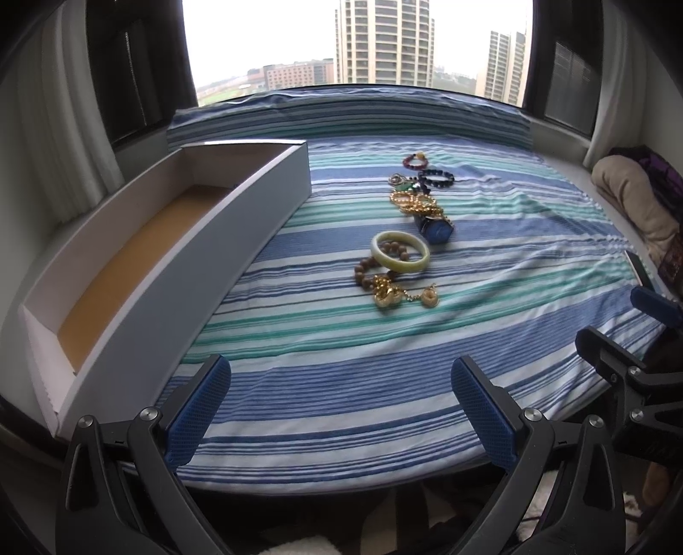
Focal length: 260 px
distant one of the blue watch at (x=435, y=228), the long white box at (x=179, y=273): blue watch
distance camera to the striped bed cover at (x=341, y=384) (millimetres): 232
depth to the surface at (x=455, y=204) (millimetres): 419
farther target (the surface at (x=377, y=109), the surface at (x=386, y=231)): surface at (x=377, y=109)
farther object (the surface at (x=246, y=375) | the surface at (x=275, y=96)): surface at (x=275, y=96)
